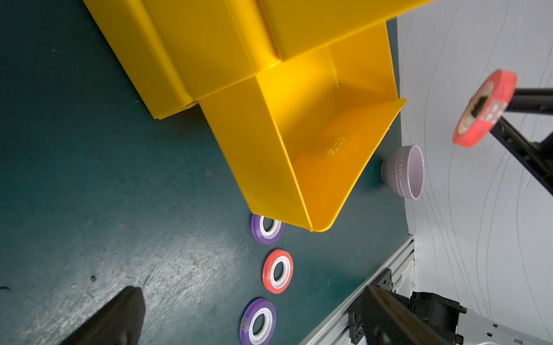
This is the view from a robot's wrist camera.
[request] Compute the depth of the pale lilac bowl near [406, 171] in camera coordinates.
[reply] It's roughly 51.2 cm from the lens.
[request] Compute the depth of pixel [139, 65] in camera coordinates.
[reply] It's roughly 15.5 cm from the lens.
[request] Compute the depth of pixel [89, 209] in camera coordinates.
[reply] It's roughly 16.3 cm from the lens.
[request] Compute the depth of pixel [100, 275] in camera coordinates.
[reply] It's roughly 16.9 cm from the lens.
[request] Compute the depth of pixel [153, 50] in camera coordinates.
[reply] It's roughly 13.5 cm from the lens.
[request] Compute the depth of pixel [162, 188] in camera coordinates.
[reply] It's roughly 20.2 cm from the lens.
